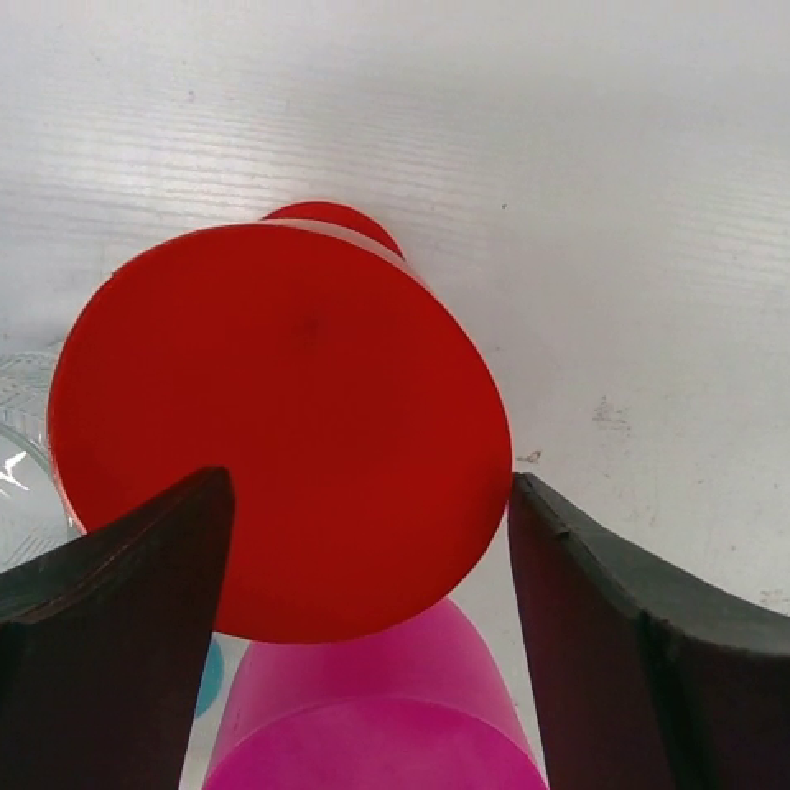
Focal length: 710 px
The gap between the jaw tips and the red cup at pixel (272, 361) is about 34 mm.
The gap between the jaw tips and the magenta cup at pixel (374, 711) is about 48 mm.
